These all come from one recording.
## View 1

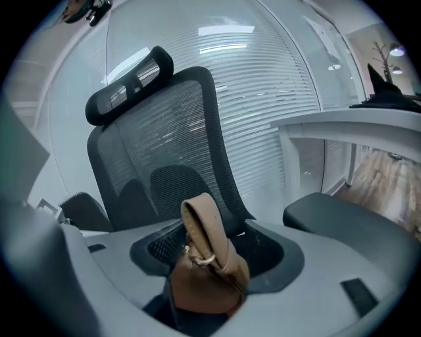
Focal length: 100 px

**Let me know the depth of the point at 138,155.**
Roughly 24.9 cm

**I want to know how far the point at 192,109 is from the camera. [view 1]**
Roughly 24.8 cm

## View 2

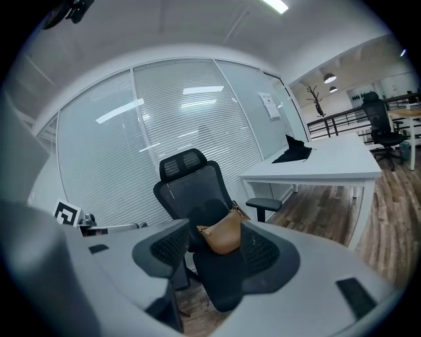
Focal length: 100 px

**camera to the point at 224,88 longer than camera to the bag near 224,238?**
Yes

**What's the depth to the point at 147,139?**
Roughly 72.8 cm

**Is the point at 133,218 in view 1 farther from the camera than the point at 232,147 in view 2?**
No

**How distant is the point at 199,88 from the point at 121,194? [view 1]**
Roughly 40.2 cm

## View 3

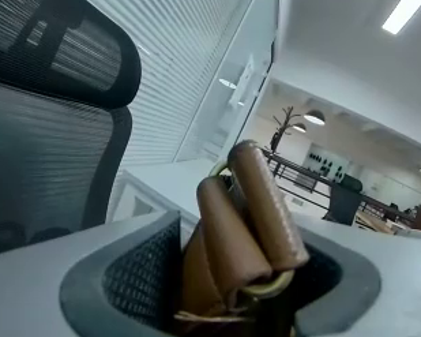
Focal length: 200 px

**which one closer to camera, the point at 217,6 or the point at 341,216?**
The point at 217,6

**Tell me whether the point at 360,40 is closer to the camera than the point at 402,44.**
No

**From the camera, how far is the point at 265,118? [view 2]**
Roughly 121.7 cm

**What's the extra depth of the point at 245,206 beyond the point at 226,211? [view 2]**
Roughly 29.8 cm

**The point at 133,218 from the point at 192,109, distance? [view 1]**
Roughly 37.2 cm

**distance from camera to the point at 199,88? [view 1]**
Roughly 24.3 cm

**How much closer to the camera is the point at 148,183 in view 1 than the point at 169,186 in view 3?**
59.0 cm

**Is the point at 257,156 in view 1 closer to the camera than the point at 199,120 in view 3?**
Yes

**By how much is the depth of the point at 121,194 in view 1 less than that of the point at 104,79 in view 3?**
9.2 cm

